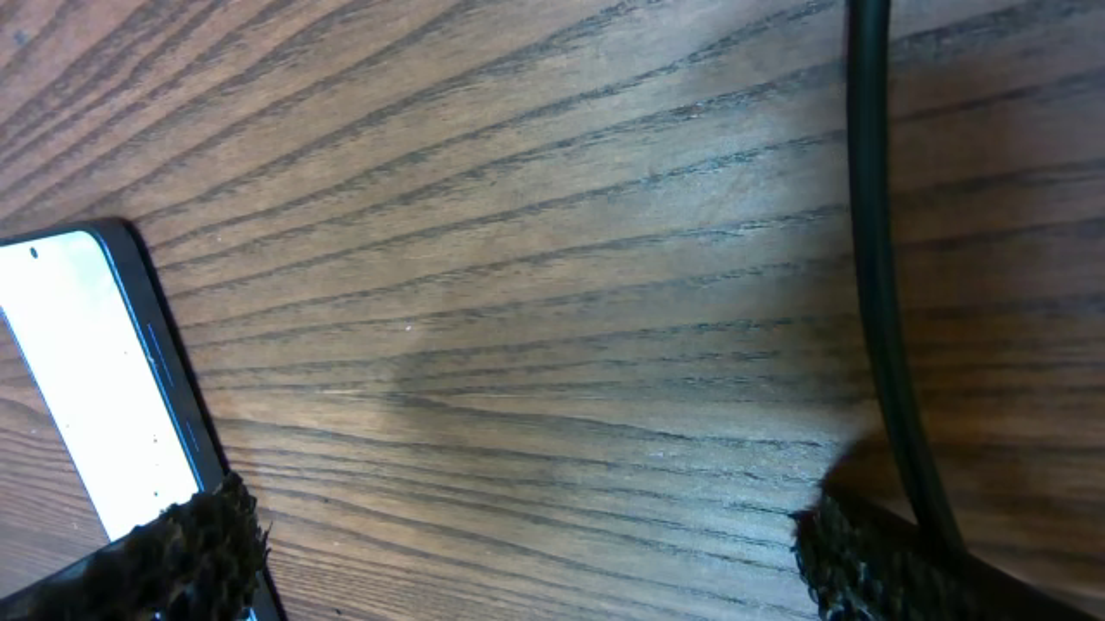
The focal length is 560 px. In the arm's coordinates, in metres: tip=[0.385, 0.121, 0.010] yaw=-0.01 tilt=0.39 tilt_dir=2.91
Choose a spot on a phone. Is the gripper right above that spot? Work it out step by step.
Phone: at (82, 309)
Spot straight below the gripper: (587, 444)
Offset right in the image ~ -0.151 m
Offset up in the image ~ 0.008 m
Image right, in the arm's axes = (cos(yaw), sin(yaw)) = (cos(-0.01), sin(-0.01)) = (1.000, -0.010)
Image up, in the arm's axes = (-sin(yaw), cos(yaw)) = (0.010, 1.000)
Move = offset right * image right + offset up * image up = -0.151 * (1.000, -0.010) + 0.008 * (0.010, 1.000) = (-0.151, 0.010) m
Target = tip + move = (0.385, 0.121) + (-0.151, 0.010) = (0.234, 0.131) m
Length of the move = sqrt((-0.151)**2 + 0.010**2) = 0.151 m
Lined up (within 0.02 m)? 0.151 >= 0.02, so no
